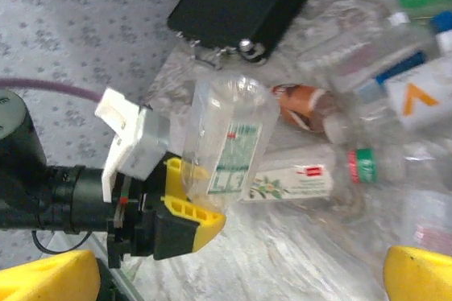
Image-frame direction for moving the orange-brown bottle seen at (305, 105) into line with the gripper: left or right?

left

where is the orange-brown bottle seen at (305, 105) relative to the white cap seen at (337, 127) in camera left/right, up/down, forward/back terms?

left by 3.7 cm, up by 2.9 cm and forward by 1.6 cm

